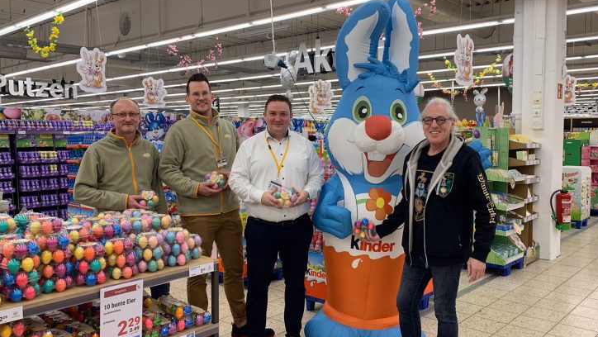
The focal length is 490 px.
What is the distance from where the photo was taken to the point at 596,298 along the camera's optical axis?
4.80 meters

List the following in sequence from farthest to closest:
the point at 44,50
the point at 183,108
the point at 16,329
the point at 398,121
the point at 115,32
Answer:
the point at 183,108 → the point at 115,32 → the point at 44,50 → the point at 398,121 → the point at 16,329

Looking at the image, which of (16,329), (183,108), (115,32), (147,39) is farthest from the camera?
(183,108)

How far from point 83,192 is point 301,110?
29.3m

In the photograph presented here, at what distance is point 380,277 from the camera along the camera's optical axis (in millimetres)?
3238

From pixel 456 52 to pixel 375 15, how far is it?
5153 mm

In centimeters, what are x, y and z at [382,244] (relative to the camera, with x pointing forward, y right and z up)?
(322, 55, -51)

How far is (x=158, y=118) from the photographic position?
6785 mm

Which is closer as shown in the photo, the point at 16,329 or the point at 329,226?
the point at 16,329

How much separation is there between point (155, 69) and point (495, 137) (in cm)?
1334

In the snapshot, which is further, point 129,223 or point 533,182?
point 533,182

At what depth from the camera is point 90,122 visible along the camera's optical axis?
27.6 ft

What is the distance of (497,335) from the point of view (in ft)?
12.7

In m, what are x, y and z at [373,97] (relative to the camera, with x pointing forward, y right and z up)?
(3.23, 0.50, 0.47)

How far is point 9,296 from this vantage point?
1937 mm

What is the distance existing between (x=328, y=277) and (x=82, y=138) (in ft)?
19.6

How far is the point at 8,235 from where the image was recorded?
213 cm

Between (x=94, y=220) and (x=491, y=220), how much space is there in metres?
2.04

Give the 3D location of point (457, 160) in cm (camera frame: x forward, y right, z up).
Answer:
(257, 84, 4)

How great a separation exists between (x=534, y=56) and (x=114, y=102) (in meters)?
5.33

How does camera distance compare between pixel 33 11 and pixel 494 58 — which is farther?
pixel 494 58

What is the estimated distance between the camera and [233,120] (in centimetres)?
798

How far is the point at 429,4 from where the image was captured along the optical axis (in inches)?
425
